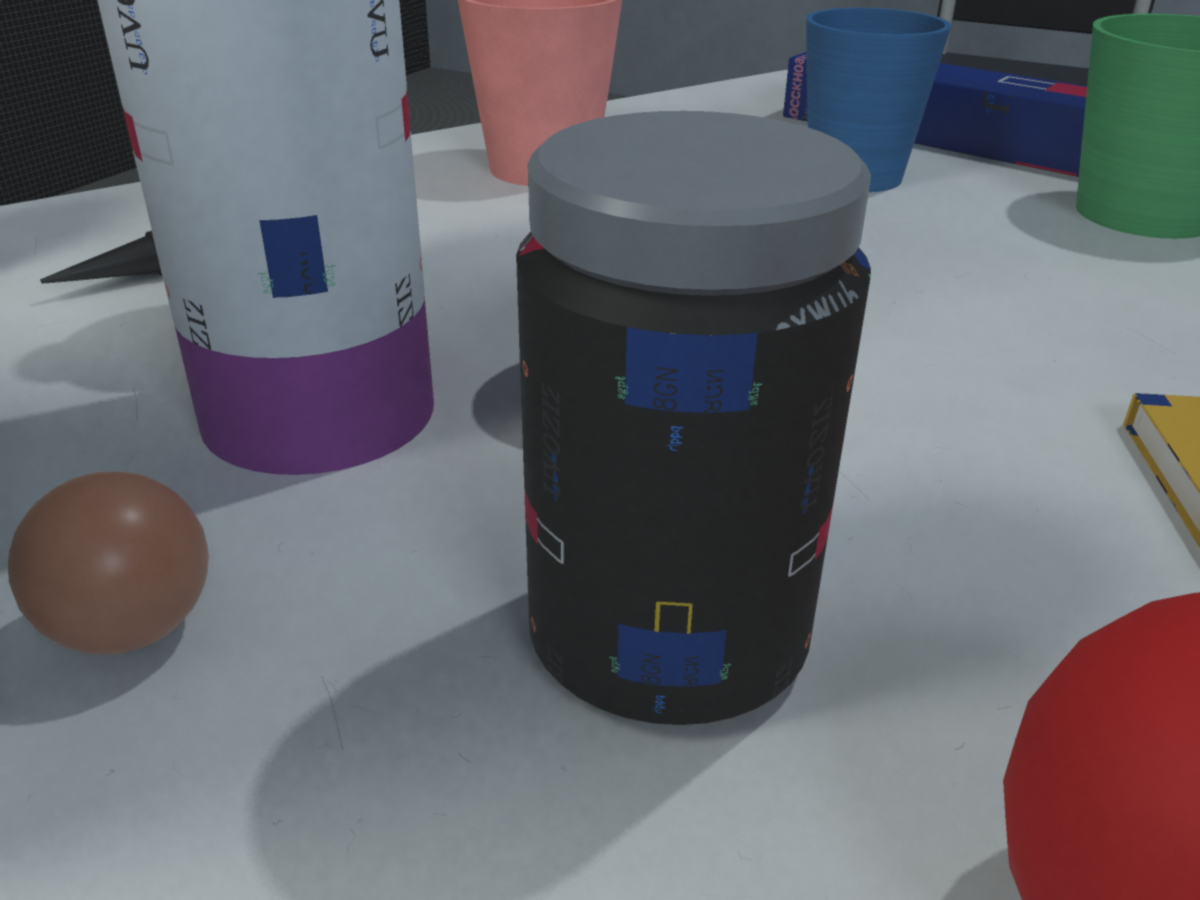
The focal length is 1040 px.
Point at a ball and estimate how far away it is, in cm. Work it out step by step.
Pixel: (108, 562)
Edge pixels: (108, 471), (108, 654)
Apparent span = 654 − 471 = 183 px
True span ≈ 4.2 cm
Depth = focal length × true span / apparent span = 1040 × 4.2 / 183 = 23.9 cm
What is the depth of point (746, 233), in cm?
16.7
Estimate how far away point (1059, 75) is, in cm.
214.5
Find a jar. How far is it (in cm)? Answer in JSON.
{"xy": [685, 402], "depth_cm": 18.1}
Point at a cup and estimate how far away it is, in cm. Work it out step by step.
Pixel: (872, 82)
Edge pixels: (807, 100), (927, 100)
Apparent span = 927 − 807 = 120 px
True span ≈ 5.8 cm
Depth = focal length × true span / apparent span = 1040 × 5.8 / 120 = 50.3 cm
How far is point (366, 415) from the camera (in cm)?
31.2
